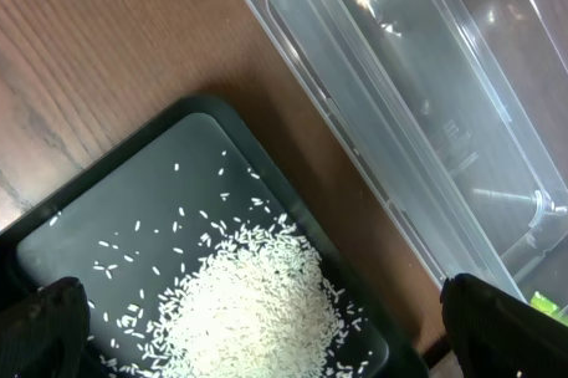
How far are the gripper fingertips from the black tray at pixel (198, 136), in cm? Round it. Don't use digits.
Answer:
twenty centimetres
